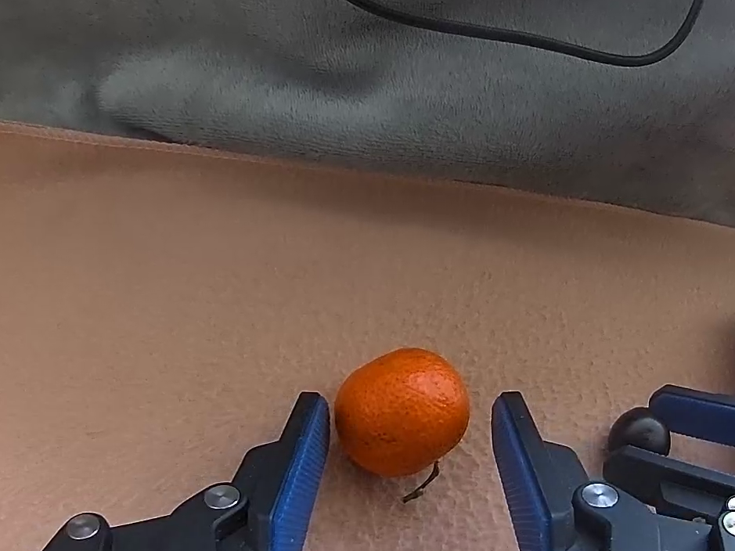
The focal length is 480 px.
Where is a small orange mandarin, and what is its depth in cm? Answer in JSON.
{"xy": [401, 411], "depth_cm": 11.4}
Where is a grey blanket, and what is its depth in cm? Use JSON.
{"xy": [238, 48], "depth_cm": 15.8}
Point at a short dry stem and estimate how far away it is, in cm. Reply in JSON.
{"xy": [423, 486], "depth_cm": 12.6}
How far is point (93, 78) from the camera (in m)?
0.156
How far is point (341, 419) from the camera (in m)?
0.119
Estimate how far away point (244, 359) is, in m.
0.139
